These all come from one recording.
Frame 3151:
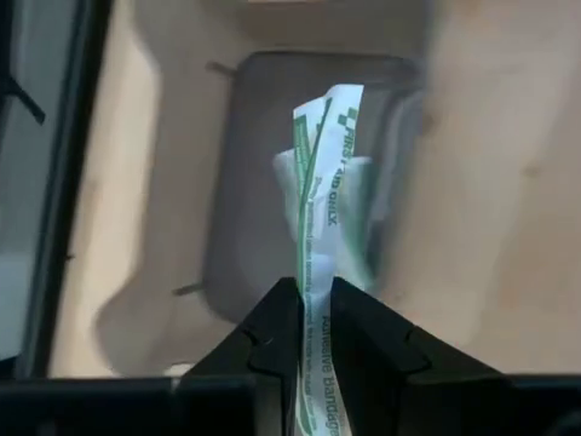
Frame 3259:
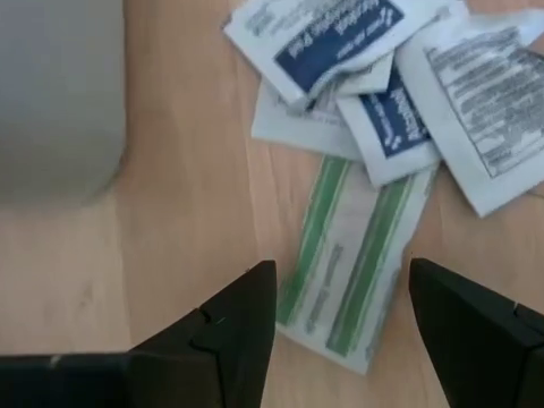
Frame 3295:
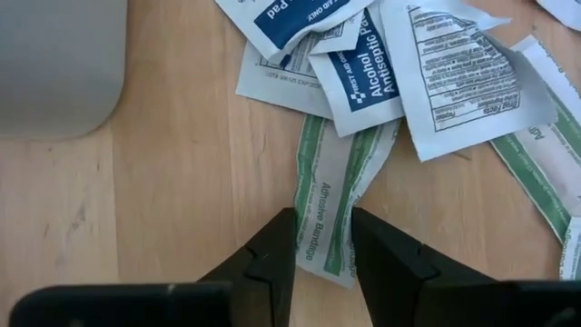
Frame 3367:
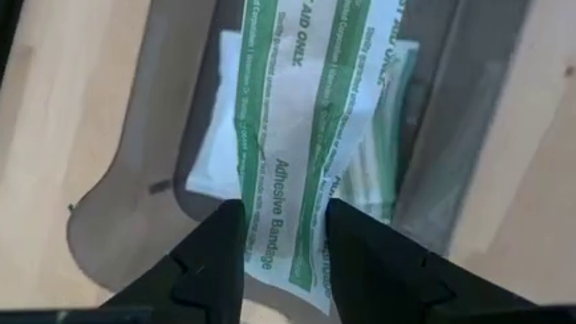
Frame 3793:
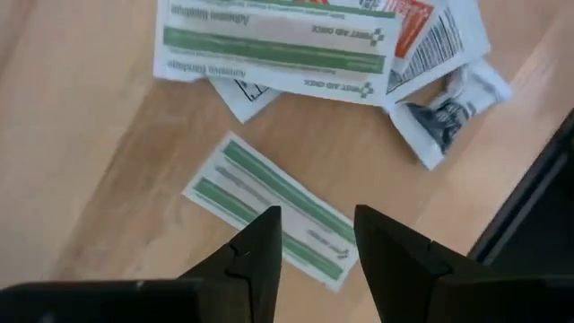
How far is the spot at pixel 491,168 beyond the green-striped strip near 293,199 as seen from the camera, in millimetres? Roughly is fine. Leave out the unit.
20
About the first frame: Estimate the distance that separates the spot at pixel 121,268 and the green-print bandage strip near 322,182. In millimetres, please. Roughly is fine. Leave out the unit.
246
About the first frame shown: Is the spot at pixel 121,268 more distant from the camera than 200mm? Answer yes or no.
Yes.
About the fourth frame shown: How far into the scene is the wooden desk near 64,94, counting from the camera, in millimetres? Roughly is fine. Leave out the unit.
246
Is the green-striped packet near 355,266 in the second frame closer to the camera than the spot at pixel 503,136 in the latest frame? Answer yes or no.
Yes.
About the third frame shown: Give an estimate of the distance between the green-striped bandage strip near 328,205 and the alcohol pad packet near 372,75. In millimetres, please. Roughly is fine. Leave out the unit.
41
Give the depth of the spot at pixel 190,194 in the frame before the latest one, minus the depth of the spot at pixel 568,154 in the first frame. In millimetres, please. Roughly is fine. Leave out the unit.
59
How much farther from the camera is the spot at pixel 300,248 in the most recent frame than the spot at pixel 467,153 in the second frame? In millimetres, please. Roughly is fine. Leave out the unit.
35
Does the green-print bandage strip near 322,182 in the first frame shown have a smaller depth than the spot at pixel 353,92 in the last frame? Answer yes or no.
Yes.
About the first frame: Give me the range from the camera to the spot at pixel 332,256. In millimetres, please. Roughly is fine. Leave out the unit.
94
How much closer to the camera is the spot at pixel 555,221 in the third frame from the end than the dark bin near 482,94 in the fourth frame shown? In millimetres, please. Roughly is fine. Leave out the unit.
115
